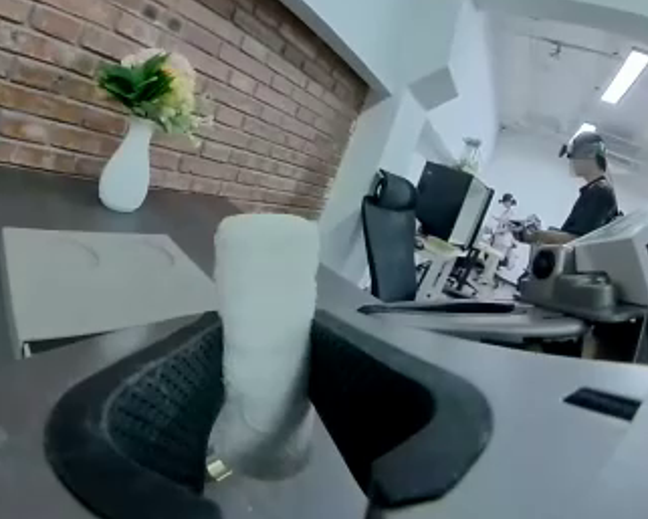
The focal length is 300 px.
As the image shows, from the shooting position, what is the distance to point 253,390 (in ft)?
0.324

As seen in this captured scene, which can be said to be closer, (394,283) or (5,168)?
(5,168)

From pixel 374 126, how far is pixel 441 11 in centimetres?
67.3

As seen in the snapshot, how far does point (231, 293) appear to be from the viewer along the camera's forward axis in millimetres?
95

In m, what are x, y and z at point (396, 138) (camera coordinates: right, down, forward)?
(0.383, -0.586, 1.461)

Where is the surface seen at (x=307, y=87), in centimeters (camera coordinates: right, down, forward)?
(-4.2, -65.1, 104.7)

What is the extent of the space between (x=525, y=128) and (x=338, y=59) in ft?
18.373

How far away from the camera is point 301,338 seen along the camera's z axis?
10.4cm

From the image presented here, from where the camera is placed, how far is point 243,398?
3.91 inches

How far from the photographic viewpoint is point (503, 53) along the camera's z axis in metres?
3.148

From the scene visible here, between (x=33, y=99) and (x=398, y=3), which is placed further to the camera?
(x=398, y=3)

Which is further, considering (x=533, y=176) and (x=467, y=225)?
(x=533, y=176)

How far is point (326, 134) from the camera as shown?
129.8cm

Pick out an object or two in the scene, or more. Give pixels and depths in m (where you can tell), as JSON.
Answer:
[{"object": "white cylinder", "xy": [261, 326], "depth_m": 0.096}, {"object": "person", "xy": [590, 192]}]

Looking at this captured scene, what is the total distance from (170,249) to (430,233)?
1821mm

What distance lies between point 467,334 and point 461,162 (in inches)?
83.55

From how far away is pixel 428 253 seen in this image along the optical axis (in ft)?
5.960

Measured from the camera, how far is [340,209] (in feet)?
5.083
